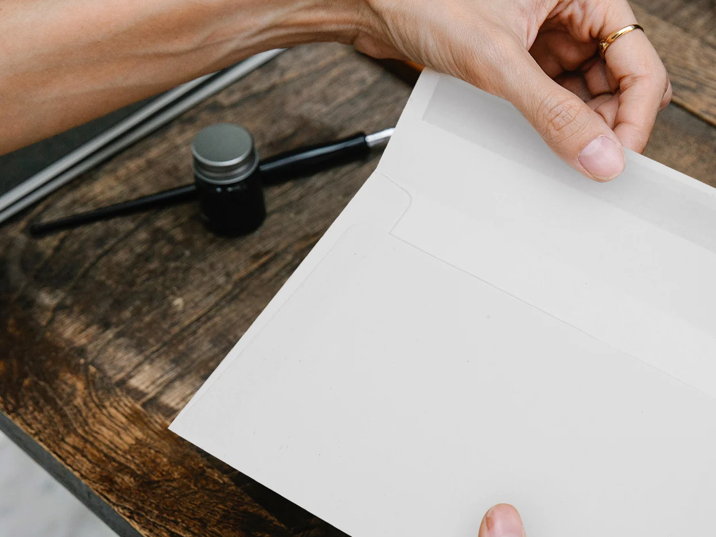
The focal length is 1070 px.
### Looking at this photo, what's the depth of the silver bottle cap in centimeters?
41.6 cm

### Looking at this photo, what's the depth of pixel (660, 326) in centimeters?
37.2 cm

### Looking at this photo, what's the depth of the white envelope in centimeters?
36.9 cm

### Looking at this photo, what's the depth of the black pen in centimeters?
45.4 cm

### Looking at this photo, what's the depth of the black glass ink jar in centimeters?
41.9 cm

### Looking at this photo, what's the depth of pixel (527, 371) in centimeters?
37.0 cm

